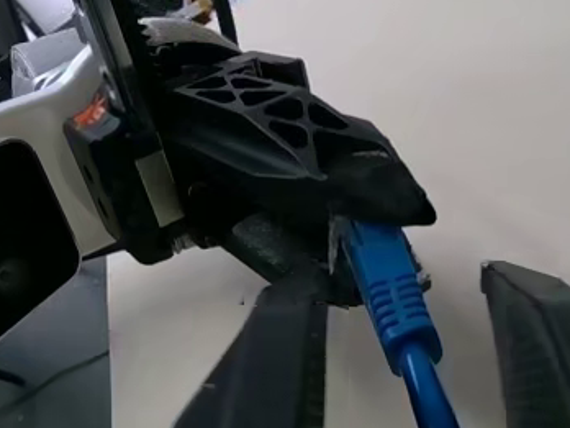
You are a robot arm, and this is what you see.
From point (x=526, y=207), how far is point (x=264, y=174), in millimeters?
I get 152 mm.

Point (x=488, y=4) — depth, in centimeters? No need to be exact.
It's about 38 cm away.

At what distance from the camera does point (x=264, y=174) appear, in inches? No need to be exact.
Point (x=264, y=174) sits about 5 in away.

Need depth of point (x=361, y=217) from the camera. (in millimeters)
The depth is 116 mm.

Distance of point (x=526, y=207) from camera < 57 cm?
Yep.

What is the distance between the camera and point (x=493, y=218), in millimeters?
Its depth is about 250 mm.

